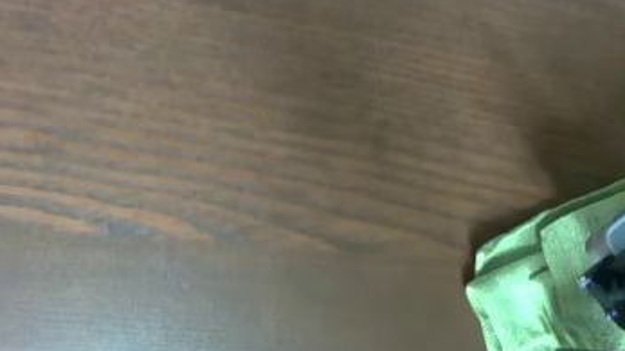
Prompt: What distance is the spot at <397, 296> from the camera at? No need to be exact. Don't use digits.
Response: thirty-six centimetres

Prompt: How much distance separates the camera from the spot at <45, 22>? No need to be exact. Don't use digits.
Response: thirty-six centimetres

Prompt: What's the depth to the spot at <357, 240>? No need to be exact. Don't use digits.
Response: thirty-seven centimetres

Prompt: depth from camera for the spot at <350, 49>
No need to be exact. Don't use digits.
Response: thirty-eight centimetres

